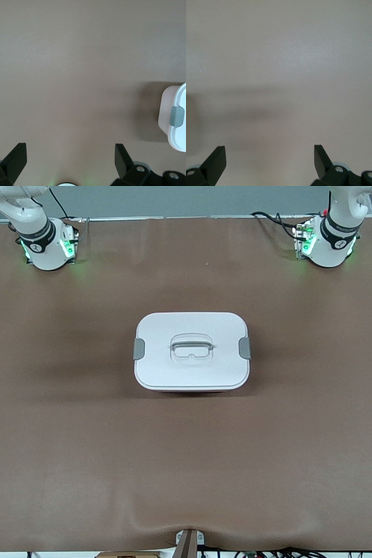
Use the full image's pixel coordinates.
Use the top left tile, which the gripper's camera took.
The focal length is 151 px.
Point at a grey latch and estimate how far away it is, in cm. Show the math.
Position in the image: (177, 115)
Opposite edges: (175, 127), (178, 106)
Apparent size = √((178 - 175)² + (127 - 106)²) = 21 px
Physical size ≈ 7.0 cm
Depth = focal length × physical size / apparent size = 151 × 7.0 / 21 = 50.3 cm
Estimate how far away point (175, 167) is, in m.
0.679
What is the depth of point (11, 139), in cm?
68.0
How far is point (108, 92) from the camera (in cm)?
63.0
